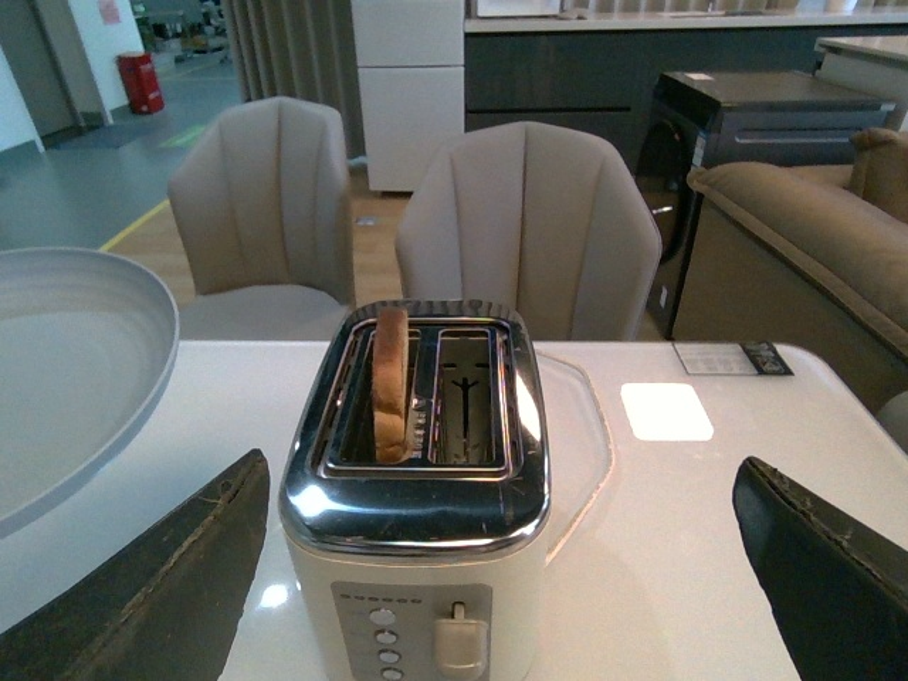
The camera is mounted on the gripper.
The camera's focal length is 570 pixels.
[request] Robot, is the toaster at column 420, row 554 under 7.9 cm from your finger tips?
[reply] No.
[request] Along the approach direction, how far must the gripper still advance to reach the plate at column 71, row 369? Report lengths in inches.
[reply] 7 in.
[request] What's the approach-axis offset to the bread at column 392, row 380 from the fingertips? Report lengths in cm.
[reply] 20 cm.
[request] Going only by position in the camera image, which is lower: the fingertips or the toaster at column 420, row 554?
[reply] The toaster at column 420, row 554.
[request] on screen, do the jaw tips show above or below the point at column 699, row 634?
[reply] Above.
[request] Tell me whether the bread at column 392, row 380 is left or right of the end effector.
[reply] Left.
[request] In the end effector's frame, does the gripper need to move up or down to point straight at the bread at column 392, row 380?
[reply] Down.
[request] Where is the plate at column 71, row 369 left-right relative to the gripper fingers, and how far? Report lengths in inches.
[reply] 8 in left.
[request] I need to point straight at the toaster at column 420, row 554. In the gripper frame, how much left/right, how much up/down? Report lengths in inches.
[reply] 1 in left, 6 in down.
